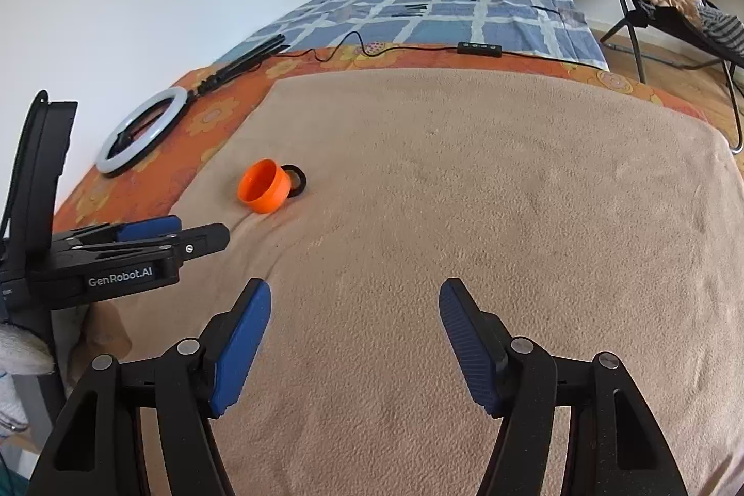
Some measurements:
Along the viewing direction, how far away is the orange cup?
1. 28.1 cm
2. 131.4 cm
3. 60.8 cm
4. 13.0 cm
1.

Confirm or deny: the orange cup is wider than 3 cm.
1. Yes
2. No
1.

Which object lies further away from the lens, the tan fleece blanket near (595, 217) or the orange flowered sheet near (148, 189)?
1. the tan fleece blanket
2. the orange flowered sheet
2.

